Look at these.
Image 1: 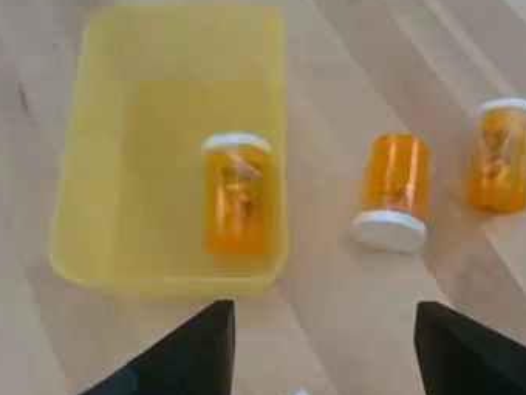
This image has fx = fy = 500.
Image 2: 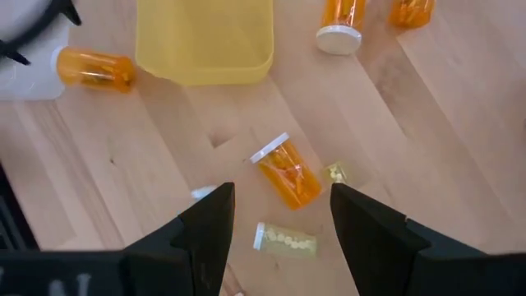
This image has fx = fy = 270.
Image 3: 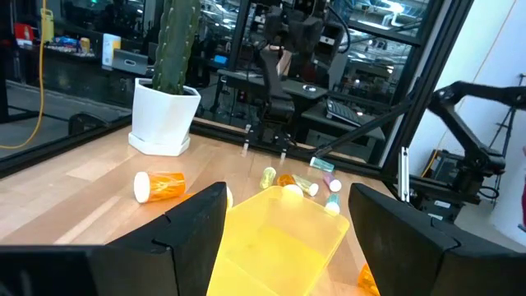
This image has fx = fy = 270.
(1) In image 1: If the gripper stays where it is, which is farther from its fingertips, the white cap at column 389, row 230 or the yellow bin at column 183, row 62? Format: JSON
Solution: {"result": "yellow bin"}
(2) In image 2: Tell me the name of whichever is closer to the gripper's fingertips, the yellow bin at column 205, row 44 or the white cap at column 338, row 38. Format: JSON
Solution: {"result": "white cap"}
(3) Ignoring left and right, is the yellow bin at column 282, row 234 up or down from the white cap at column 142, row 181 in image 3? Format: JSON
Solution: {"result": "down"}
